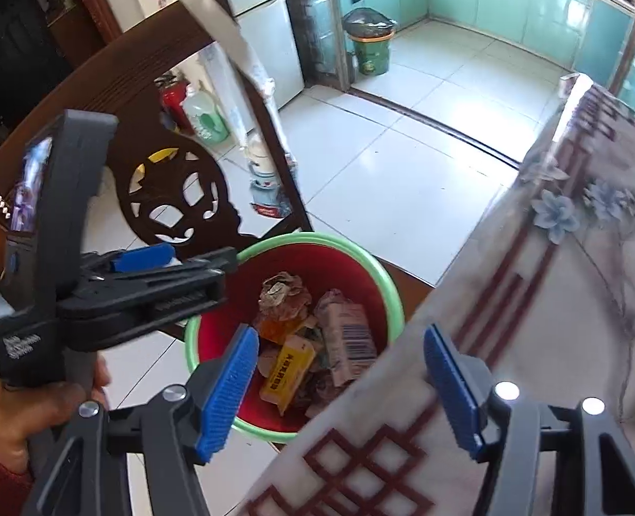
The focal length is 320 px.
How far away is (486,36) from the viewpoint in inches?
69.54

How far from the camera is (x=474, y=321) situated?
0.227 metres

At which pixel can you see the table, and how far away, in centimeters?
(575, 260), 22.8 centimeters

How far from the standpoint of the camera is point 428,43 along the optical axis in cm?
176.0

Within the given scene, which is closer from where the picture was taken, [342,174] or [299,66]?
[342,174]

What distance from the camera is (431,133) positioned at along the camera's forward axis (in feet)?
4.350

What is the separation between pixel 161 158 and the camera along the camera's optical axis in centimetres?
38.4

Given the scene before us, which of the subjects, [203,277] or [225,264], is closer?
[203,277]

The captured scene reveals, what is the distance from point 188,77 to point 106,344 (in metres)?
1.712

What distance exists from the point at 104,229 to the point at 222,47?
149.6cm

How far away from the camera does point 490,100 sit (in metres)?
1.386

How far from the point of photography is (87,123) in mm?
99

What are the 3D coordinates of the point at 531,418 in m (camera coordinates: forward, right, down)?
(0.059, 0.053, 0.041)

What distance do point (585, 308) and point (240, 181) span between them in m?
1.378

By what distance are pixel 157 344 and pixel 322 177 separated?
0.955m

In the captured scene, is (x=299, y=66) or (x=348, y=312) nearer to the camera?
(x=348, y=312)

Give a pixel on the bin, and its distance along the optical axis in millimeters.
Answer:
(389, 285), 325 millimeters

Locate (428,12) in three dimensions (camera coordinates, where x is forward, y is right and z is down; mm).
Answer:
(1947, 884, -2063)

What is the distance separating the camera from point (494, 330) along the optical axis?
22.1 centimetres
